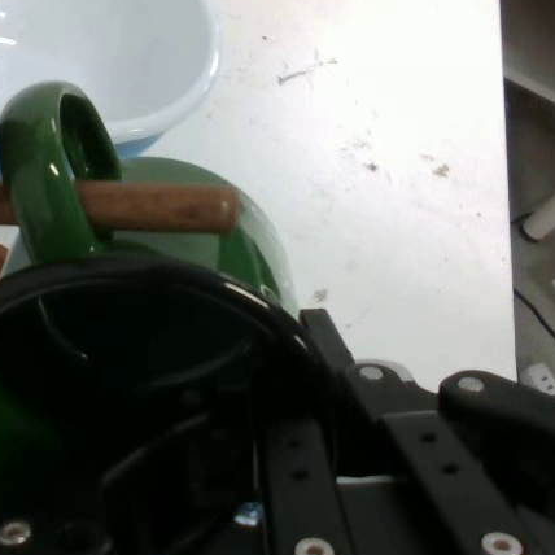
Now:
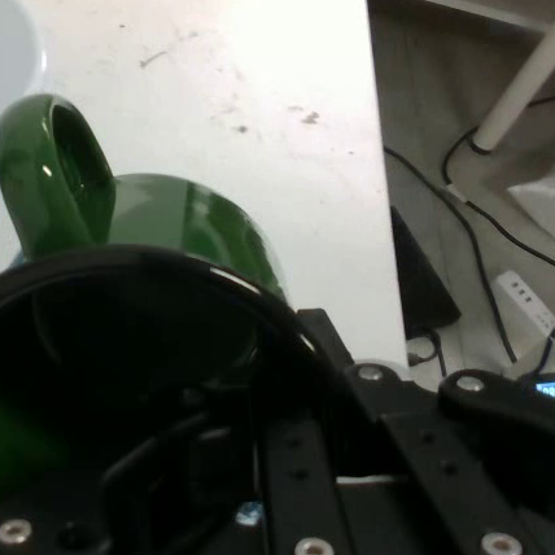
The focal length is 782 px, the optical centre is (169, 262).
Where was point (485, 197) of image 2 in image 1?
[529, 286]
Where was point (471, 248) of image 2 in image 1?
hidden
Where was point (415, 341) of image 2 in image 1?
hidden
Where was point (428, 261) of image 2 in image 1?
hidden
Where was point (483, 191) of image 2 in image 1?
[527, 280]
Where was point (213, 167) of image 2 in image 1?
[340, 200]
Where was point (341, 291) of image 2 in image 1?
[458, 357]
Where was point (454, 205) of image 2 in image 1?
hidden
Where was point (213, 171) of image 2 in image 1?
[340, 204]
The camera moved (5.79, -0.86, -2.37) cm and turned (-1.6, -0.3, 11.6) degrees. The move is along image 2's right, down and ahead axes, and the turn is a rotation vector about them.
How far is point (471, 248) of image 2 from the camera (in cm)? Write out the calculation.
Same point in image 1: hidden, so can't triangulate
Depth by eye ≈ 120.0 cm
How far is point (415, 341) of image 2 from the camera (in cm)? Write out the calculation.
Same point in image 1: hidden, so can't triangulate
Depth by eye ≈ 106.8 cm
